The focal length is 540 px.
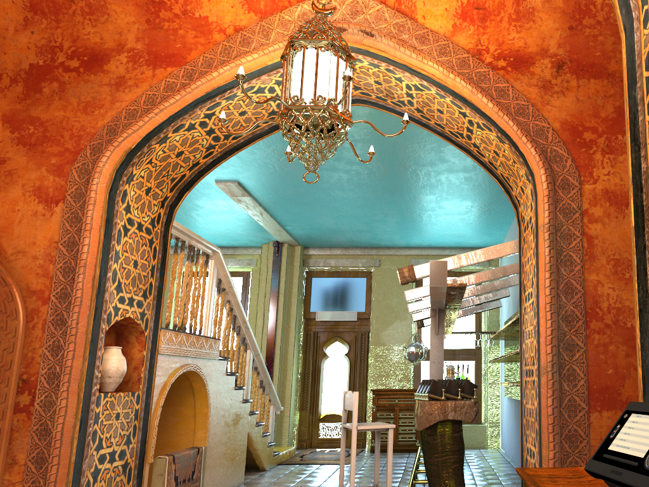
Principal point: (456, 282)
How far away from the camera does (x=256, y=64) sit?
4644 millimetres

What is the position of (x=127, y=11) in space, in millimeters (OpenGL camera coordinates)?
(-2832, 2309, -4610)

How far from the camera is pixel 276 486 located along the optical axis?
298 inches

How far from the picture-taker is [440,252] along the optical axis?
40.4 ft

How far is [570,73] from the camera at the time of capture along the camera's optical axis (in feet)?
15.5

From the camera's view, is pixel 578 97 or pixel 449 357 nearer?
pixel 578 97

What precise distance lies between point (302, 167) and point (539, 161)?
4364 millimetres

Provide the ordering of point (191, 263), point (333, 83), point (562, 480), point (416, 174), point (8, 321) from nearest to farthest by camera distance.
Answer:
point (562, 480) < point (333, 83) < point (8, 321) < point (191, 263) < point (416, 174)

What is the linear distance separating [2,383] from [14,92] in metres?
2.42

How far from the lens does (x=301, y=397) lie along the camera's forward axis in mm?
11835

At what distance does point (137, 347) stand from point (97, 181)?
159cm

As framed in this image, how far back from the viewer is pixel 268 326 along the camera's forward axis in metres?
11.4

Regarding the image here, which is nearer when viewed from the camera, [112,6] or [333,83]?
[333,83]

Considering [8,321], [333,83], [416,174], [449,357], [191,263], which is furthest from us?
[449,357]

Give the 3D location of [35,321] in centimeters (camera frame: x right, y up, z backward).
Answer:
(-327, -30, -422)

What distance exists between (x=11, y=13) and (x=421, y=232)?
730cm

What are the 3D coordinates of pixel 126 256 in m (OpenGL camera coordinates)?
(-2.89, 0.23, -4.74)

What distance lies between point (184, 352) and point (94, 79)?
2.78 metres

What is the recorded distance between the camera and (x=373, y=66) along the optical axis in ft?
16.5

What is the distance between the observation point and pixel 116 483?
15.3 ft

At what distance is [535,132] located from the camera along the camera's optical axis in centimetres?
461

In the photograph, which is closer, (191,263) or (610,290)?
(610,290)

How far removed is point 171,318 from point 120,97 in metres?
8.48
